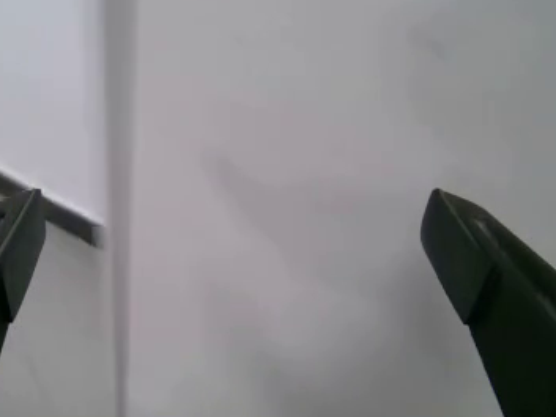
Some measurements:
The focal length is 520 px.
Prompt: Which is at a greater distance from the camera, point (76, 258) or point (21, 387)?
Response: point (76, 258)

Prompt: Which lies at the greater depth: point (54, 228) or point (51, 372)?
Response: point (54, 228)

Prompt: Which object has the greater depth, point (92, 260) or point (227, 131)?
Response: point (92, 260)

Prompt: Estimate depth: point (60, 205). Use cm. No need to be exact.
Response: 86 cm

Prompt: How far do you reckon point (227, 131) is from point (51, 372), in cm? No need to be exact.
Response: 74 cm

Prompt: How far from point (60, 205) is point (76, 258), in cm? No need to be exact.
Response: 11 cm

